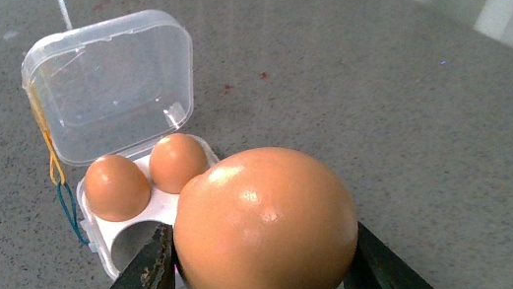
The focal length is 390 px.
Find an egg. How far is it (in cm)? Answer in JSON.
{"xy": [267, 222], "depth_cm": 8.0}
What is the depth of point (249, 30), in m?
0.50
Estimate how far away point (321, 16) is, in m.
0.52
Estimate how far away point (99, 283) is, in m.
0.26
